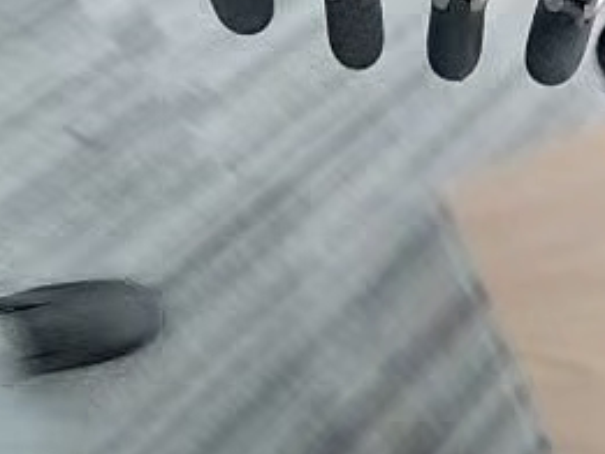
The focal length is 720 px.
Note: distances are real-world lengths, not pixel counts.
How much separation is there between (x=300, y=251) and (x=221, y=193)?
0.09 metres

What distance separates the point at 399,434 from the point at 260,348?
15.4 cm

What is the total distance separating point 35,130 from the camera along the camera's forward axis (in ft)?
2.01

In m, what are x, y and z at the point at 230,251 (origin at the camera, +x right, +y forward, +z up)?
(-0.060, 0.643, -0.021)

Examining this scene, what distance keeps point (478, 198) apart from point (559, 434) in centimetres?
23.1

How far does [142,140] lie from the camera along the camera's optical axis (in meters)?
0.63

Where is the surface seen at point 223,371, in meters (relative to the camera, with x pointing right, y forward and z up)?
(-0.064, 0.626, -0.122)

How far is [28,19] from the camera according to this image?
0.62 m

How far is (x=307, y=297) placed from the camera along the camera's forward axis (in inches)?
25.87

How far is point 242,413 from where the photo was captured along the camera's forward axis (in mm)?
625

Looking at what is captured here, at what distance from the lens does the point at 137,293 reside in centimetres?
61.3

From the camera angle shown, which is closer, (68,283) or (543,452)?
(68,283)

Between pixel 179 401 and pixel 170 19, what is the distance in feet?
1.07

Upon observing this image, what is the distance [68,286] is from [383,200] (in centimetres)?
28.4

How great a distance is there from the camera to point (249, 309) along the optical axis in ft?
2.10

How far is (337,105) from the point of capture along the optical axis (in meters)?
0.69

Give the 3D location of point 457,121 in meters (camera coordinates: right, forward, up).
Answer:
(0.159, 0.729, 0.109)

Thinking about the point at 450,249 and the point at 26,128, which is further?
the point at 450,249

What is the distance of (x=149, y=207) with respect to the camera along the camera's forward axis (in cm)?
62.8

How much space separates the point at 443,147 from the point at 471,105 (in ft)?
0.19
